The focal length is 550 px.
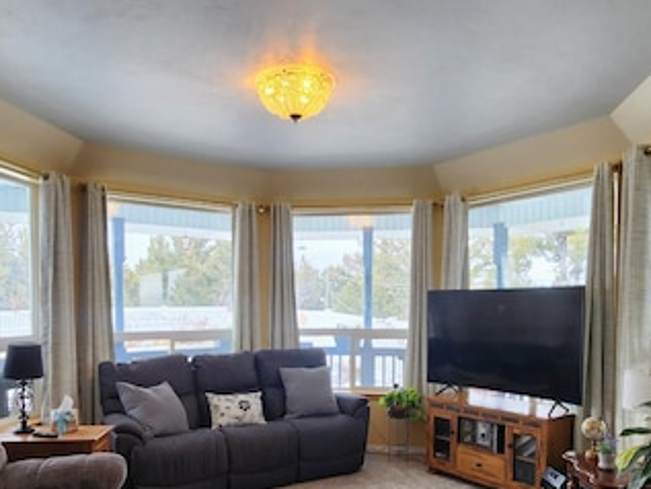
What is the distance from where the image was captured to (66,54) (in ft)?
9.56

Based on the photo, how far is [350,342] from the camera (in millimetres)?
5339

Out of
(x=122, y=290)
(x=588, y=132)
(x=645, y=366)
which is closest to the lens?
(x=645, y=366)

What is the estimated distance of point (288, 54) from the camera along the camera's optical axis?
2883mm

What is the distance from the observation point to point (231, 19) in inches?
100

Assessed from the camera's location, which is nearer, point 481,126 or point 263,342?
point 481,126

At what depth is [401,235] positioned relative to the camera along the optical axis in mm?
5354

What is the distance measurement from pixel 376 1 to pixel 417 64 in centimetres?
69

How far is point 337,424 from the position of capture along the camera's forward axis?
14.2 ft

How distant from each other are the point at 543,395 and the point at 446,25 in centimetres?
260

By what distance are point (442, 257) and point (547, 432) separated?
189 cm

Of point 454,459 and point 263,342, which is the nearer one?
point 454,459

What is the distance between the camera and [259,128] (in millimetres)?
4095

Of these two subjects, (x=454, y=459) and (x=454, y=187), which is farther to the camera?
(x=454, y=187)

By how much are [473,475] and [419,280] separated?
1790mm

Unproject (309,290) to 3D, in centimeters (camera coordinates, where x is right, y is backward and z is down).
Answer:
(-16, -544, 50)

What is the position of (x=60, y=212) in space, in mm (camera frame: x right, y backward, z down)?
(-2006, -4217, -205)

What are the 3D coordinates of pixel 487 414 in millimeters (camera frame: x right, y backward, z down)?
(1232, -4013, 1305)

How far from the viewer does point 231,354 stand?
15.4 feet

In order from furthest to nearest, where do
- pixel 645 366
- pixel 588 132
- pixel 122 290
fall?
pixel 122 290, pixel 588 132, pixel 645 366

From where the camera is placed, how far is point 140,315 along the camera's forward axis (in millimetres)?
4843

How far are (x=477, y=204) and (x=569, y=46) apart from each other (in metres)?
2.23

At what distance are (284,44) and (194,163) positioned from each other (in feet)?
7.95
